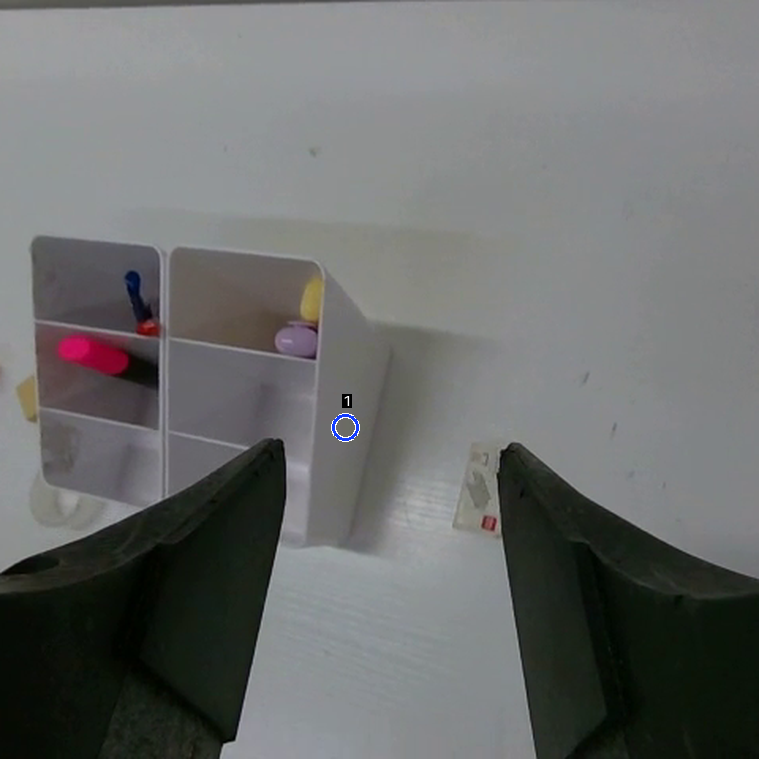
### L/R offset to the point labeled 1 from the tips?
1.4 inches left

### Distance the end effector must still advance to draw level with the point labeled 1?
around 5.2 inches

